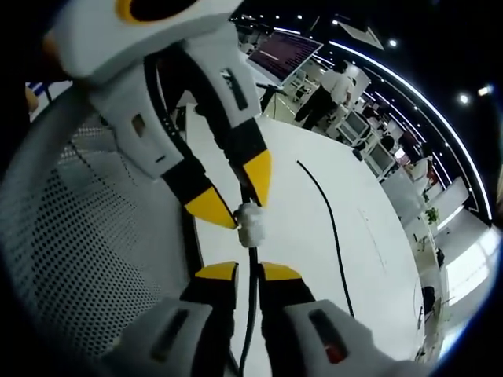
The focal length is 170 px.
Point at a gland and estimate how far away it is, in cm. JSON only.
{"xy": [250, 224], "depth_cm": 10.8}
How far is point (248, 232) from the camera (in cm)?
10.7
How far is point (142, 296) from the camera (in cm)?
15.4
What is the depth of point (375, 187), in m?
0.789
